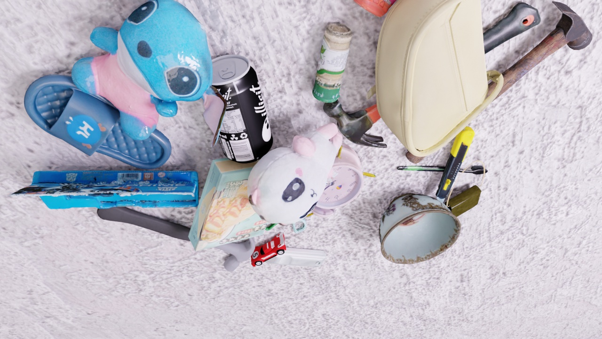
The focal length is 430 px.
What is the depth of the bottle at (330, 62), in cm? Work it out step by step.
Edge pixels: (340, 23), (324, 102)
Physical size parallel to the image plane ≈ 11.6 cm
Apparent size = sqrt((340 - 324)^2 + (102 - 23)^2) = 81 px
Depth = focal length * physical size / apparent size = 430 * 11.6 / 81 = 61.6 cm
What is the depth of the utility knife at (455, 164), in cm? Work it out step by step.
Edge pixels: (469, 126), (438, 199)
Physical size parallel to the image plane ≈ 15.0 cm
Apparent size = sqrt((469 - 438)^2 + (199 - 126)^2) = 79 px
Depth = focal length * physical size / apparent size = 430 * 15.0 / 79 = 81.6 cm
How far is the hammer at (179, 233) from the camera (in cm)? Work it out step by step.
Edge pixels: (98, 215), (251, 254)
Physical size parallel to the image plane ≈ 30.2 cm
Apparent size = sqrt((251 - 98)^2 + (254 - 215)^2) = 158 px
Depth = focal length * physical size / apparent size = 430 * 30.2 / 158 = 82.2 cm
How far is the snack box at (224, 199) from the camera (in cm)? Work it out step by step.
Edge pixels: (225, 158), (225, 244)
Physical size parallel to the image plane ≈ 14.8 cm
Apparent size = 244 - 158 = 86 px
Depth = focal length * physical size / apparent size = 430 * 14.8 / 86 = 74.0 cm
